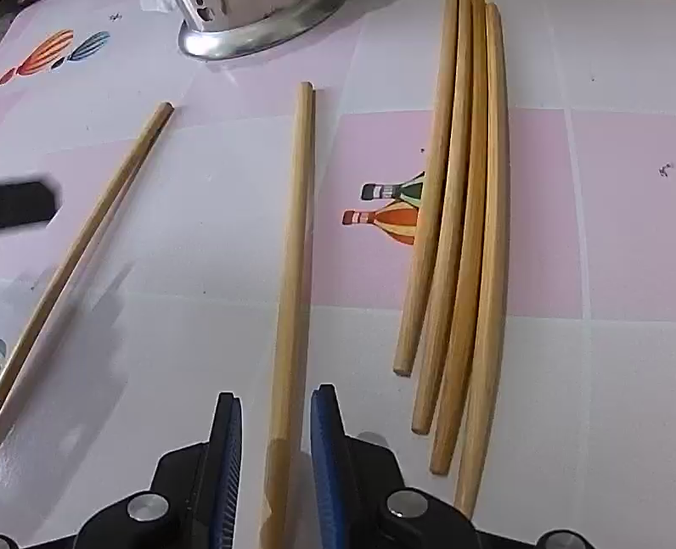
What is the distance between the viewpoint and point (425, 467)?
13.4 centimetres

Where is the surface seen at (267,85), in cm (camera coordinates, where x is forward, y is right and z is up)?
(25.6, -3.5, 9.8)

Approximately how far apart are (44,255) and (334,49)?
0.604 feet

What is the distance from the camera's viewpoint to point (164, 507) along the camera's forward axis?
7.4 cm

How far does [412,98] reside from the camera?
22.0 cm

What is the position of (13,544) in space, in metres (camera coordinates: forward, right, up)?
(0.061, -0.049, -0.042)

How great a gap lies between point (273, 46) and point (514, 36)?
0.439 ft

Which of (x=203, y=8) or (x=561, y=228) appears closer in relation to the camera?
(x=561, y=228)

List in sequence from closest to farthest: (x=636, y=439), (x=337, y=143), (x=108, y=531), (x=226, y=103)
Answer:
(x=108, y=531)
(x=636, y=439)
(x=337, y=143)
(x=226, y=103)

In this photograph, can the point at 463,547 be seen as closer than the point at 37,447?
Yes

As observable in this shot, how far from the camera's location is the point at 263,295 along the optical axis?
18.2cm

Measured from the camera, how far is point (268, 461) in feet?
0.47

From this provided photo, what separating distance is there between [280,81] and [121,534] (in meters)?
0.23

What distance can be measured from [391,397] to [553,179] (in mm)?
98

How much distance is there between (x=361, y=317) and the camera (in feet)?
0.55

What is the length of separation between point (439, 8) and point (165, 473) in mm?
265

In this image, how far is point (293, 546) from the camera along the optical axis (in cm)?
12.9

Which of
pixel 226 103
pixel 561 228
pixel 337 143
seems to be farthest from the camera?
pixel 226 103

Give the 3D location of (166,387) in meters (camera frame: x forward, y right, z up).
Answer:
(0.170, -0.059, -0.039)

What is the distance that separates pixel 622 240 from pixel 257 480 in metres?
0.14

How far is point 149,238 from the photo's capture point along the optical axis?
21.5cm

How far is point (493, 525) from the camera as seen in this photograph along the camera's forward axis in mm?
119

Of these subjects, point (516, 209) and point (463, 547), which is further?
point (516, 209)
